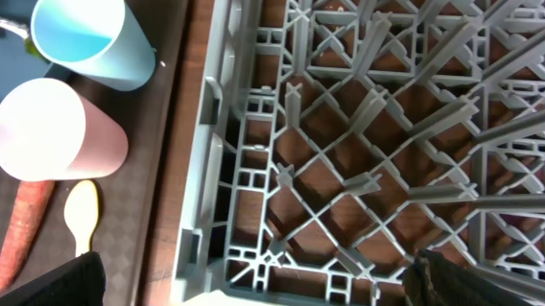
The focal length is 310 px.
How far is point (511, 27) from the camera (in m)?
0.270
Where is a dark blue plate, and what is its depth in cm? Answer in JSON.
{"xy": [3, 65], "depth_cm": 33.4}
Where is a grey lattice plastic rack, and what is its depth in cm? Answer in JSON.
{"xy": [319, 134], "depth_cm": 28.5}
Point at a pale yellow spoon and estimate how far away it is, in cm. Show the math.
Pixel: (82, 200)
Edge pixels: (65, 218), (97, 218)
Span in the image = 97 - 65 = 32 px
True span ≈ 3.1 cm
Distance from the camera = focal length × true span / span in the image = 310 × 3.1 / 32 = 30.0 cm
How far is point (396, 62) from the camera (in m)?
0.283
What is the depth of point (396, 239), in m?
0.267
